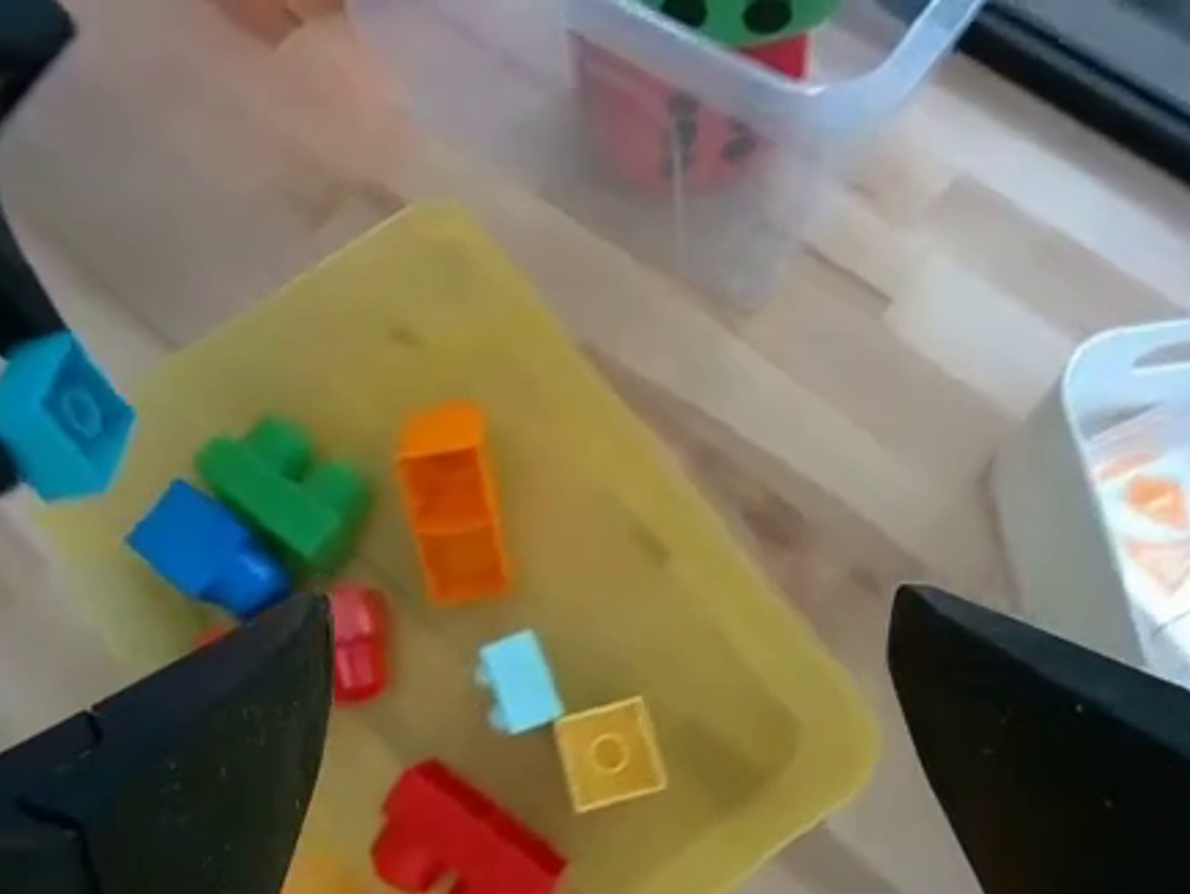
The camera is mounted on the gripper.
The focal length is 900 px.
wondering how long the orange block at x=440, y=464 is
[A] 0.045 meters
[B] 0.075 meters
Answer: [B]
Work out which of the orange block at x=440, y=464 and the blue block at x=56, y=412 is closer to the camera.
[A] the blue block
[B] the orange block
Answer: [A]
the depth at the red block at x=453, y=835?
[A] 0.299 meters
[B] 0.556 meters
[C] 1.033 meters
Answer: [A]
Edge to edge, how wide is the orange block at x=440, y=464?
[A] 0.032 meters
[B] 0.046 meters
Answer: [A]
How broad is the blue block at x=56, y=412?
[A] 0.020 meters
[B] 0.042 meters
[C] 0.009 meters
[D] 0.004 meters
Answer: [B]
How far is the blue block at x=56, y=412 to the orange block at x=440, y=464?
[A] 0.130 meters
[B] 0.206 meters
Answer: [A]
